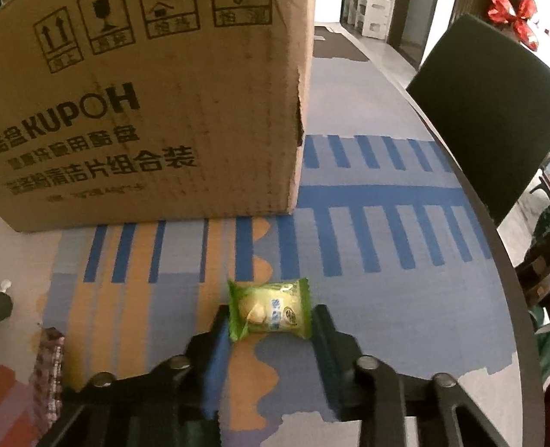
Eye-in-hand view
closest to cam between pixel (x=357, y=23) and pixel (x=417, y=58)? pixel (x=417, y=58)
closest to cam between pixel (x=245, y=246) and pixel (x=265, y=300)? pixel (x=265, y=300)
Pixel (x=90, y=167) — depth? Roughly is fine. 106 millimeters
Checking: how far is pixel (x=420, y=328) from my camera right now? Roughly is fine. 119 millimeters
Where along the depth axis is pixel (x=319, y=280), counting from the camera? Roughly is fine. 136 millimeters
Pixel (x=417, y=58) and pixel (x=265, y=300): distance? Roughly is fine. 3236 millimeters
